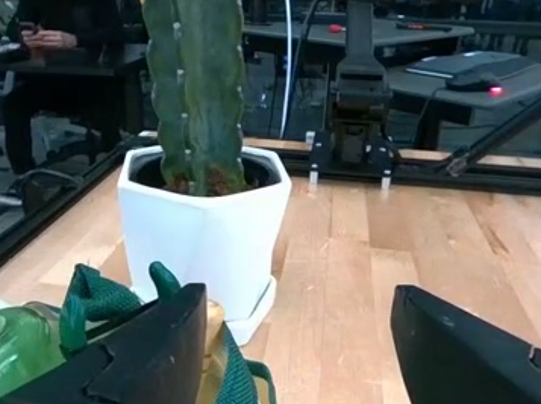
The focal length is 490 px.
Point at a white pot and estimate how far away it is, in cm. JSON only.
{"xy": [209, 236], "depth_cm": 33.6}
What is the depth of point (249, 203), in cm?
33.2
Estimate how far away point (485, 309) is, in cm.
46.3
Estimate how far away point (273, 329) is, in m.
0.43
